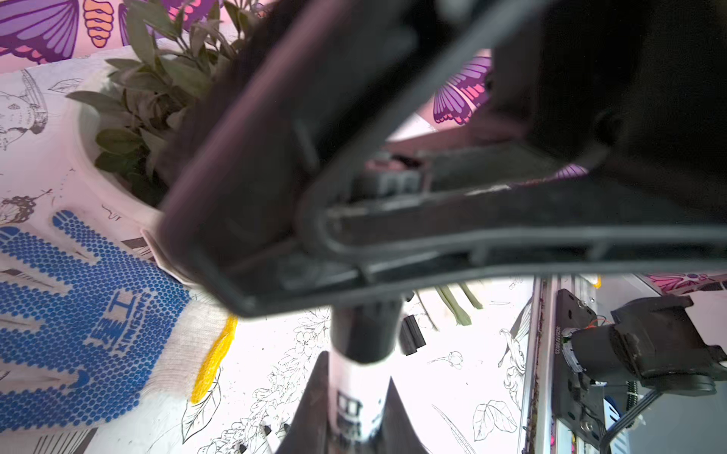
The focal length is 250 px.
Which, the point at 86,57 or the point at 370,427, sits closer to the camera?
the point at 370,427

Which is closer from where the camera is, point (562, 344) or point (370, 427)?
point (370, 427)

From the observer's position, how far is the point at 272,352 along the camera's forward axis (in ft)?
0.817

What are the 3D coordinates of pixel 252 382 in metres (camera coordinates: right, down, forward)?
(-0.088, 0.137, 0.232)

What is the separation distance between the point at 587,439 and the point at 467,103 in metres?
0.540

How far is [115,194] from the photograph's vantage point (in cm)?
13.3

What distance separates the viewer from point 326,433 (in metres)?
0.062

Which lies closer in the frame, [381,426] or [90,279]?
[381,426]

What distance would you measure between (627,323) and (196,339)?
0.467 m

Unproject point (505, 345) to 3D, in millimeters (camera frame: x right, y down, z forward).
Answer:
(216, 159, 350)

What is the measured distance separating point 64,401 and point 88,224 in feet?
0.461

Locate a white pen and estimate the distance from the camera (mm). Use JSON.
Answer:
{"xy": [356, 409], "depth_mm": 60}

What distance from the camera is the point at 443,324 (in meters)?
0.325

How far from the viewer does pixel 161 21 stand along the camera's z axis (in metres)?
0.138

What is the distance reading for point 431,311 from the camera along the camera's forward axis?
0.328 metres

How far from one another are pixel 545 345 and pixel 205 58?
1.668 feet

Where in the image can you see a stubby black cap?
(364, 334)

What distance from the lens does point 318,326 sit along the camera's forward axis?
0.275 m

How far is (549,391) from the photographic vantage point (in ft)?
1.116
